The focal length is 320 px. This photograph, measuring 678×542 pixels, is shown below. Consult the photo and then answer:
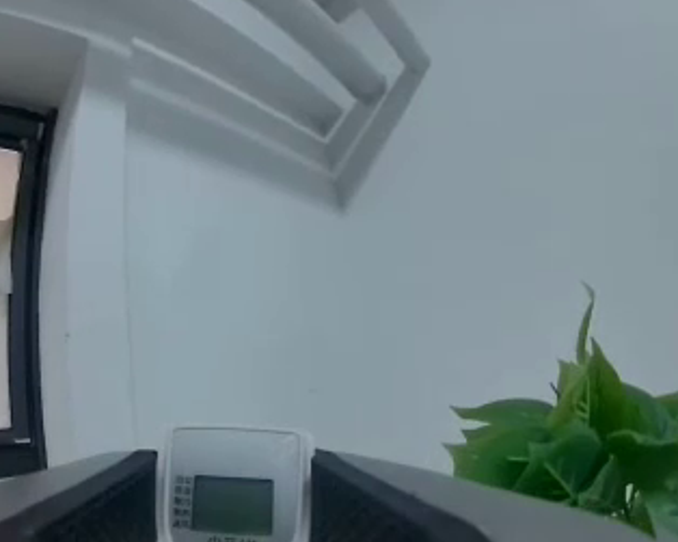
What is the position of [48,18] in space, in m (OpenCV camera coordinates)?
(-0.571, -0.589, 0.435)

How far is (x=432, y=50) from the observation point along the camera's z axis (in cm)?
120.1

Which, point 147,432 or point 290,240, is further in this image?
point 290,240

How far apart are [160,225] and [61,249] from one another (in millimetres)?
222

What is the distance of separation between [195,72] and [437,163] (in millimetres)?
840

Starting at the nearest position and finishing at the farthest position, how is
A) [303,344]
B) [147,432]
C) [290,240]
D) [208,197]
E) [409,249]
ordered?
[147,432] < [208,197] < [303,344] < [290,240] < [409,249]

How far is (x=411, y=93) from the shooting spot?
1.235 metres

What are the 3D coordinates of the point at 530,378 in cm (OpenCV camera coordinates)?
(55.7, 28.9, 90.5)

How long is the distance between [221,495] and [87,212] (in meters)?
0.553

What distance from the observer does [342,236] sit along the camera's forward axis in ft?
4.214

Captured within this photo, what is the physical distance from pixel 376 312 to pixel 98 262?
934 mm

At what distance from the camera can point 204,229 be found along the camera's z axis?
70.8cm

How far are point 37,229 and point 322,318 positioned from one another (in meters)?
0.820

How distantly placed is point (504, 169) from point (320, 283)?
68.1 centimetres

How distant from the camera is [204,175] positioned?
2.503 ft

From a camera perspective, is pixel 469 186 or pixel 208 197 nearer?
pixel 208 197

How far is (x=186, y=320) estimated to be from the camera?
1.926ft

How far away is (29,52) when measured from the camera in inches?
17.97

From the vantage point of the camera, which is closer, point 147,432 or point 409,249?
point 147,432

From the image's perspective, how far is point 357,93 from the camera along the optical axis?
128.9 cm

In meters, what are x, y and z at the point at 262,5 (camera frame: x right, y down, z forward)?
(-0.168, -0.776, 0.807)

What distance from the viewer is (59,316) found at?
0.386 m

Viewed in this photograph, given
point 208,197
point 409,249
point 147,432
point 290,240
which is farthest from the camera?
point 409,249
